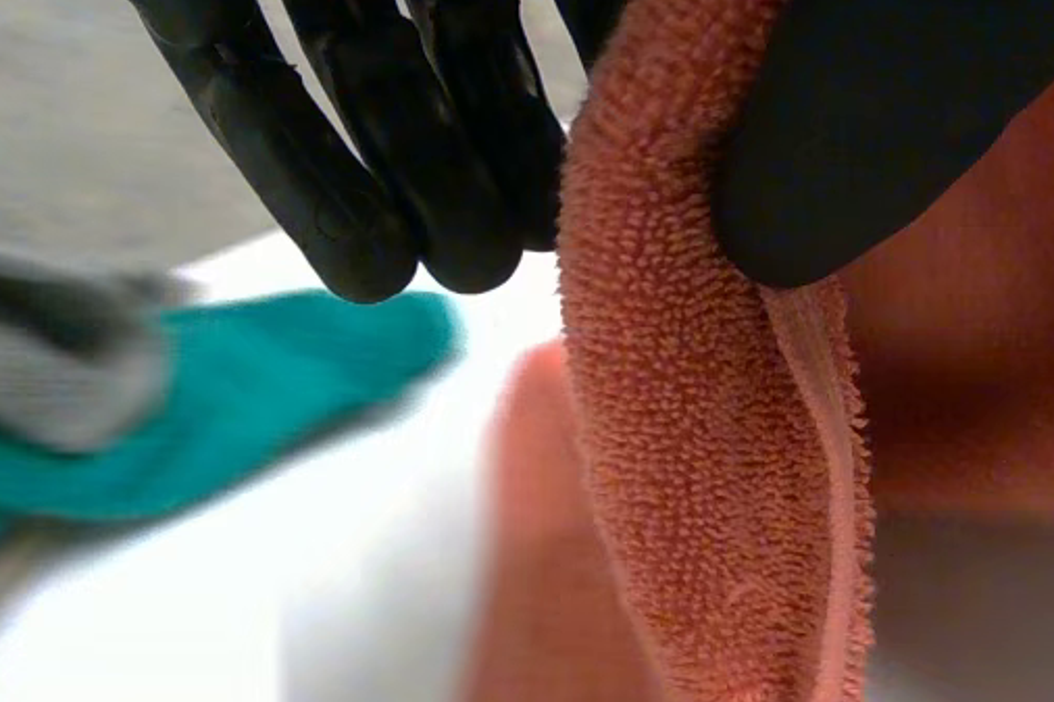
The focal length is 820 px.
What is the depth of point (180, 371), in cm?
31.4
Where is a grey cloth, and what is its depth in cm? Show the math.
Location: (9, 344)
Edge pixels: (9, 433), (42, 261)
Size in pixels = sqrt((42 - 9)^2 + (433 - 261)^2) = 175 px
Real size: about 5.5 cm
Distance = focal length * real size / size in pixels = 820 * 5.5 / 175 = 25.8 cm
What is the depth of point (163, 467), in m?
0.29
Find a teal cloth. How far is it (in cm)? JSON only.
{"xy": [209, 398], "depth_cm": 30.7}
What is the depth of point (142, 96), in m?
0.54
